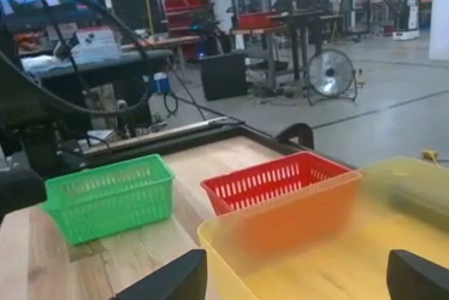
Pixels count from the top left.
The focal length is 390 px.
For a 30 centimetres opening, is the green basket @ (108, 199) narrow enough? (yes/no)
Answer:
yes
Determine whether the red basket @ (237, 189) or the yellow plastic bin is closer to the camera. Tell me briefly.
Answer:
Pretty sure it's the yellow plastic bin.
